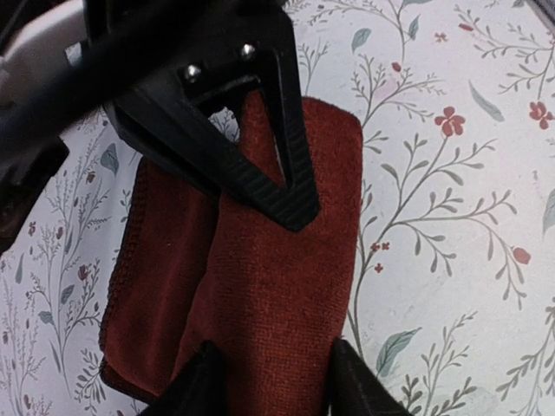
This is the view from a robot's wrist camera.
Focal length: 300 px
What distance separates the spot at column 104, row 271 from the camera? Tell me briefly. Answer: 17.4 centimeters, roughly.
Can you tell how far the spot at column 463, row 55 is from the camera? Tell me briefly. Answer: Maybe 14.4 centimeters.
How far does the spot at column 452, row 155 lie from the point of view of this shot? Tell me briefly. Answer: The spot at column 452, row 155 sits about 13.0 centimeters away.
Distance of the spot at column 453, row 302 relative to the spot at column 104, row 271? Tell me briefly. Answer: roughly 20.5 centimeters
Now find how far the spot at column 463, row 55 is from the spot at column 229, row 28. Tell me briefly. Answer: 15.0 centimeters or so.
Need to know the nearer one: the spot at column 453, row 302 or the spot at column 229, row 28. Tell me briefly. Answer: The spot at column 229, row 28, it seems.
Looking at this photo, what's the depth of the spot at column 313, row 149? Tell me briefly. Answer: 10.8 centimeters from the camera.
Find the distance between the spot at column 144, row 387 and the camera. Tell me briefly. Answer: Its depth is about 11.8 centimeters.
